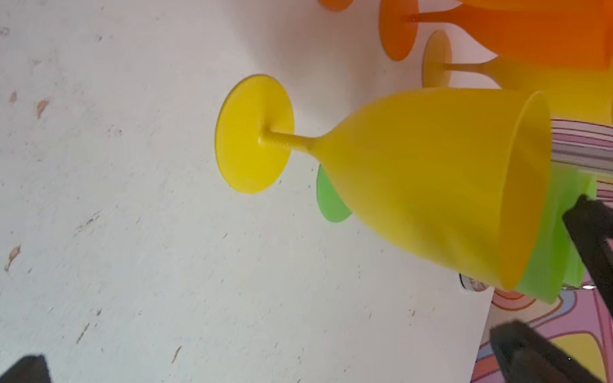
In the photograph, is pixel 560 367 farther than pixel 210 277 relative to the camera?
No

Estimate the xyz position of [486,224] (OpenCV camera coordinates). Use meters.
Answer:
(0.069, 0.011, 0.186)

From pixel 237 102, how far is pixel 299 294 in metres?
0.167

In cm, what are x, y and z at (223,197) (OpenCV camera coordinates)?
(-5.5, 0.2, 29.7)

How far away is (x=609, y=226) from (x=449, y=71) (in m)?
0.358

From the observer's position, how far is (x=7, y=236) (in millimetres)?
198

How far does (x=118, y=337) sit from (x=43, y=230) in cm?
7.7

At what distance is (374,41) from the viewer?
0.402 m

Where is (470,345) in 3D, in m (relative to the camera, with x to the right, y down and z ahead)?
(0.257, 0.222, 0.790)

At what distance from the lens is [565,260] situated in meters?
0.281

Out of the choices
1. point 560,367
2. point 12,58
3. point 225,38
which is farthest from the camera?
point 225,38

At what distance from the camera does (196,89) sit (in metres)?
0.261

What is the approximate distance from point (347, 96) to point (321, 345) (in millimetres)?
206

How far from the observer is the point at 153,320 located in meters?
0.273

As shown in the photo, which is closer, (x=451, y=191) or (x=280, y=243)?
(x=451, y=191)

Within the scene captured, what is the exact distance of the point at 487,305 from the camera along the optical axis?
0.827m

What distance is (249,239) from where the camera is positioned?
324 millimetres

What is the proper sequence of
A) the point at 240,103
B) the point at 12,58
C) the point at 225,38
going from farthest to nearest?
the point at 240,103
the point at 225,38
the point at 12,58

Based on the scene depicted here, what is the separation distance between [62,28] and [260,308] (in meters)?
0.228

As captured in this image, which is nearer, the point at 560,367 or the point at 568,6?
the point at 560,367

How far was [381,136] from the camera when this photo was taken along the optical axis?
210 mm

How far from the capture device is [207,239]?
294mm

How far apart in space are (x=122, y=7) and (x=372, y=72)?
247mm
